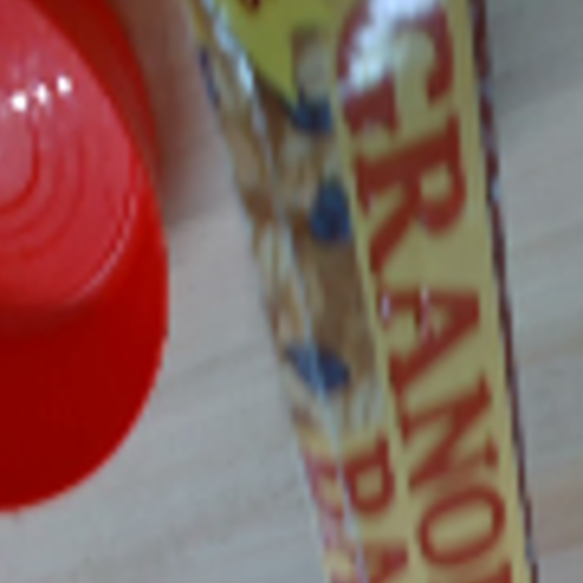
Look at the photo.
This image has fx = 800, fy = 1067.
[INFO] the surface at 119,514 range from camera (centimetres): 29
[INFO] the packet near 391,314 observed depth (centimetres): 10
[INFO] the surface at 514,197 depth (from camera) (centimetres): 24
[INFO] the surface at 301,210 camera range (centimetres): 10
[INFO] which farther the surface at 210,417 or the surface at 301,346: surface at 210,417
